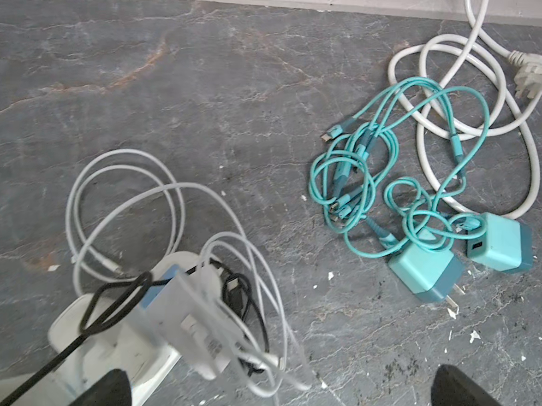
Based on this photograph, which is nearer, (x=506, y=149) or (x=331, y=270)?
(x=331, y=270)

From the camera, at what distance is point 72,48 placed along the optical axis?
31.1 cm

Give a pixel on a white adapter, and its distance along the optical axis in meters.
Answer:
[185, 320], 0.161 meters

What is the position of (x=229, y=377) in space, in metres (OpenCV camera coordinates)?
(-0.030, 0.120, 0.224)

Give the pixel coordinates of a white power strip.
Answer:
(109, 348)

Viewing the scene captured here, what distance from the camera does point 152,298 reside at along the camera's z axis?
168 mm

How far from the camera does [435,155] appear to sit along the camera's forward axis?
1.050ft

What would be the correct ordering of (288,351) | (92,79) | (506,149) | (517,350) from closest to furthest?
(288,351) → (517,350) → (92,79) → (506,149)

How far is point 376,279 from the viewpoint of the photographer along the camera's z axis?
264 mm

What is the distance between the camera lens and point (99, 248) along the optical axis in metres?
0.247

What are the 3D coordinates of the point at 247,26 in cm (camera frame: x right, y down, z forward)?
(-2.5, -18.1, 34.9)

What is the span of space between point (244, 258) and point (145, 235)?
0.081 meters

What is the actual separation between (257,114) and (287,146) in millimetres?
43

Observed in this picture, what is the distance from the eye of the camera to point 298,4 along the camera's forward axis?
0.374m

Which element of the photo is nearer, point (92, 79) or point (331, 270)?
point (331, 270)

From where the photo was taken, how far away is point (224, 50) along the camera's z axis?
13.11 inches

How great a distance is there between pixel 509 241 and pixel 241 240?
23.3cm

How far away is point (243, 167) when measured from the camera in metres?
0.287

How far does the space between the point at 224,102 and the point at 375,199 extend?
172 millimetres
